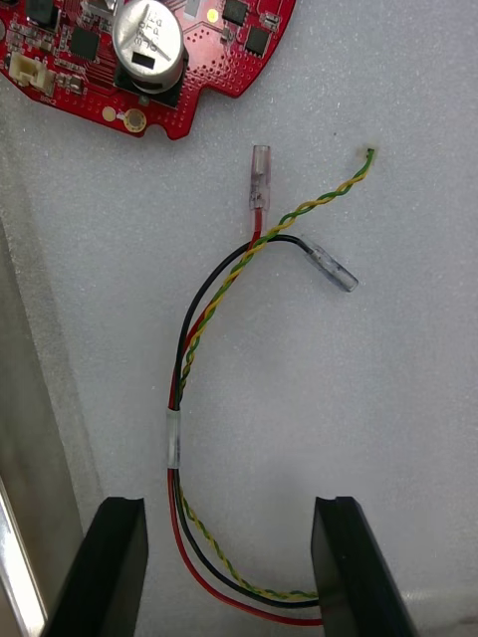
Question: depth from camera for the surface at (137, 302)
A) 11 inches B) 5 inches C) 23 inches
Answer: B

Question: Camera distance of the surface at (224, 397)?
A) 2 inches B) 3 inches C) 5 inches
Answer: C

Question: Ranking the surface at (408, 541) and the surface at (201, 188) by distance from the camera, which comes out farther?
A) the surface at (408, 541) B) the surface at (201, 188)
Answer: A

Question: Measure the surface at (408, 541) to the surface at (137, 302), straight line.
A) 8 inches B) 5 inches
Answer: B

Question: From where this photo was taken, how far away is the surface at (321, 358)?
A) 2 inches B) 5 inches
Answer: B

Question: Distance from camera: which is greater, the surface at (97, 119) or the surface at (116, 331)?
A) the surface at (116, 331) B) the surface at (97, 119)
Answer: A

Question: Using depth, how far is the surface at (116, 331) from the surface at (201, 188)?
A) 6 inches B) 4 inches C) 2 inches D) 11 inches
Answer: C

